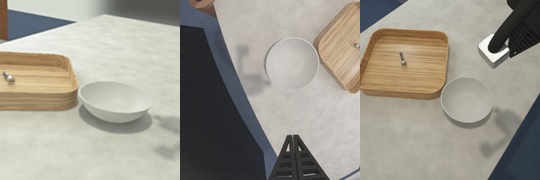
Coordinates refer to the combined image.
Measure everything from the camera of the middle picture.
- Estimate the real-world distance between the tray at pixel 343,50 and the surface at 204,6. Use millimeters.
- about 459 mm
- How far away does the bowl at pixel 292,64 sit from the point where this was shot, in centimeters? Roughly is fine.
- about 35 cm
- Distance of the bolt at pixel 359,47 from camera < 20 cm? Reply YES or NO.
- NO
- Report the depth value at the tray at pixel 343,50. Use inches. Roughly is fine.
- about 14 in
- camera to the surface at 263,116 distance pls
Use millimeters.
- about 420 mm
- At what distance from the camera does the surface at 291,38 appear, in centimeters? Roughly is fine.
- about 28 cm
